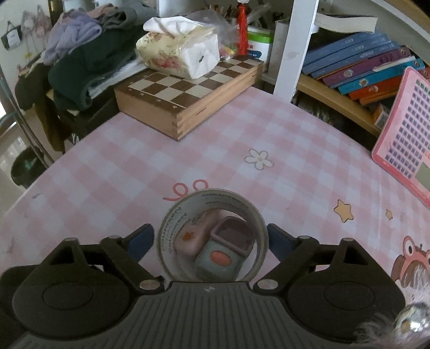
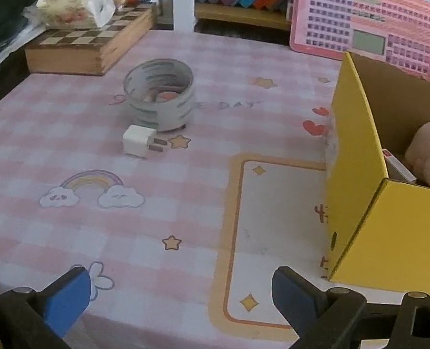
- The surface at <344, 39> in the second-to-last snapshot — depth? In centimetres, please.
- Measured from the camera, the surface at <344, 39> in the second-to-last snapshot is 26.6 centimeters away.
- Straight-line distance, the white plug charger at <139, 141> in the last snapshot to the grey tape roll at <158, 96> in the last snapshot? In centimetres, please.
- Between the white plug charger at <139, 141> in the last snapshot and the grey tape roll at <158, 96> in the last snapshot, the distance is 7.5 centimeters.
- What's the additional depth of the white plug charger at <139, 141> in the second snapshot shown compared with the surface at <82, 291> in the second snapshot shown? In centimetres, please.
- Behind the surface at <82, 291> in the second snapshot shown, at a greater camera distance, sits the white plug charger at <139, 141> in the second snapshot shown, by 25.0 centimeters.
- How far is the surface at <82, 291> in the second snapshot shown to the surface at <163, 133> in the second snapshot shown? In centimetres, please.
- The distance separating the surface at <82, 291> in the second snapshot shown and the surface at <163, 133> in the second snapshot shown is roughly 31.5 centimeters.
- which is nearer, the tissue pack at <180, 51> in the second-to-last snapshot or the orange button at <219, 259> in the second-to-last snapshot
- The tissue pack at <180, 51> in the second-to-last snapshot and the orange button at <219, 259> in the second-to-last snapshot differ in depth, and the closer of them is the orange button.
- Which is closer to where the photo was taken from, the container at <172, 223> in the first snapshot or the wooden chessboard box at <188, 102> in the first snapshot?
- In the comparison between the container at <172, 223> in the first snapshot and the wooden chessboard box at <188, 102> in the first snapshot, the closer to the camera is the container.
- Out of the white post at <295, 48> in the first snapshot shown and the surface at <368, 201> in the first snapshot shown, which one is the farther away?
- Of the white post at <295, 48> in the first snapshot shown and the surface at <368, 201> in the first snapshot shown, the more remote from the camera is the white post at <295, 48> in the first snapshot shown.
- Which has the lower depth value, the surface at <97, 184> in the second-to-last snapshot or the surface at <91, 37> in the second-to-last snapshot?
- Measured from the camera, the closer of the surface at <97, 184> in the second-to-last snapshot and the surface at <91, 37> in the second-to-last snapshot is the surface at <97, 184> in the second-to-last snapshot.
